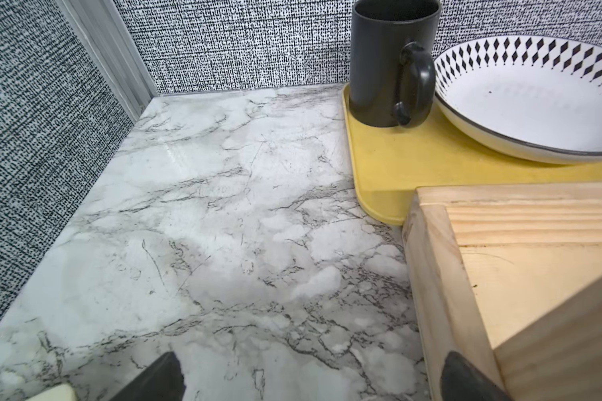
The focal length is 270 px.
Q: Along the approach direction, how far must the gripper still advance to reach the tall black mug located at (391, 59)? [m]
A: 0.209m.
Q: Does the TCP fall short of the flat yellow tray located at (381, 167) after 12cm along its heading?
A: Yes.
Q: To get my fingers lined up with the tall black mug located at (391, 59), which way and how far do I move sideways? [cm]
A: 7.7cm right.
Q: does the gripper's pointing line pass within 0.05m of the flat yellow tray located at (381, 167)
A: No.
